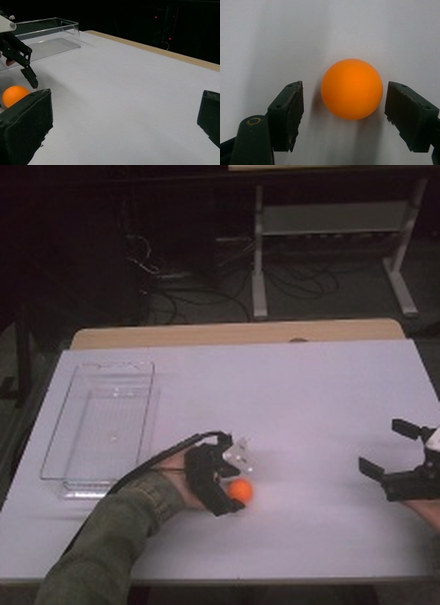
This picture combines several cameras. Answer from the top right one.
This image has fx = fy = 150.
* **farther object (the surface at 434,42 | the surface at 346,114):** the surface at 434,42
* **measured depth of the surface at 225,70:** 5 inches
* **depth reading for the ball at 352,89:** 3 inches
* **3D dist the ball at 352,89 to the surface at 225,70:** 5 inches
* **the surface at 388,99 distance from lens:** 4 inches
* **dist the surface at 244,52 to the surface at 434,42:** 7 inches
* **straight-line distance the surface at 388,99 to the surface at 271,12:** 5 inches
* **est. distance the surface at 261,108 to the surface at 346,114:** 3 inches
